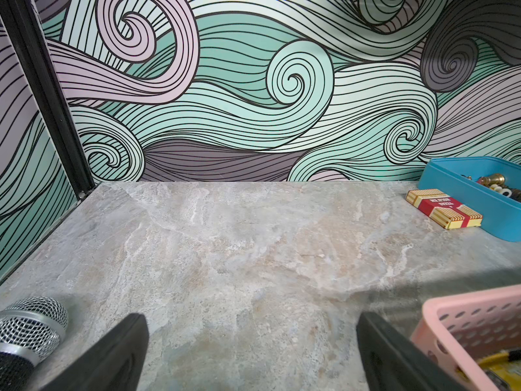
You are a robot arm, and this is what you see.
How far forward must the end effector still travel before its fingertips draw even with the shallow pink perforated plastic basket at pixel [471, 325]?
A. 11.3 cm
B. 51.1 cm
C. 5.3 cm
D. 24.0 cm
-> C. 5.3 cm
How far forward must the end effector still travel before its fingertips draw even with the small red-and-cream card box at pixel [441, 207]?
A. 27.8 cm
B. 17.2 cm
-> A. 27.8 cm
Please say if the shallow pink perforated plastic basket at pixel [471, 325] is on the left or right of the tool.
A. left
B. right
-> B. right
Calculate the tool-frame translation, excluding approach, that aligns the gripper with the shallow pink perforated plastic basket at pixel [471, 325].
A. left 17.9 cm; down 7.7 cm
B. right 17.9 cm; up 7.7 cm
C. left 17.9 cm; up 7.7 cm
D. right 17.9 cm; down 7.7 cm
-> D. right 17.9 cm; down 7.7 cm
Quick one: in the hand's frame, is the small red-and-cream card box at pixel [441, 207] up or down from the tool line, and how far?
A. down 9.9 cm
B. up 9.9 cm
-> A. down 9.9 cm
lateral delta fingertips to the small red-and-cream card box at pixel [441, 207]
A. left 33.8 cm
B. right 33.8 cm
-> B. right 33.8 cm
